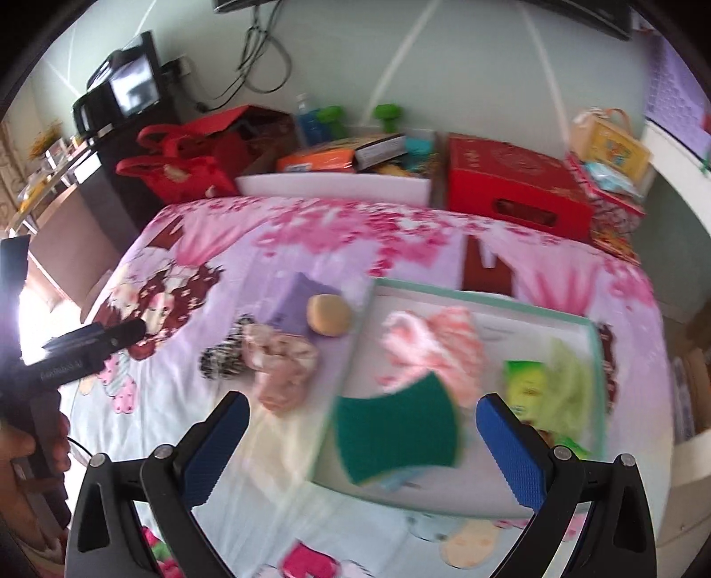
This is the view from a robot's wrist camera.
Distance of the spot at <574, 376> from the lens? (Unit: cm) Roughly 20.0 cm
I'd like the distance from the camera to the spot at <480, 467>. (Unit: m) Roughly 0.212 m
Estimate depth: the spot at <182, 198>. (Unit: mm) Roughly 562 mm
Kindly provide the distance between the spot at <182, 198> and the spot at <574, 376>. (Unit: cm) Roughly 84.4 cm
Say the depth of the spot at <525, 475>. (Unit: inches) Roughly 2.5 in
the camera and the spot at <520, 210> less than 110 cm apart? Yes
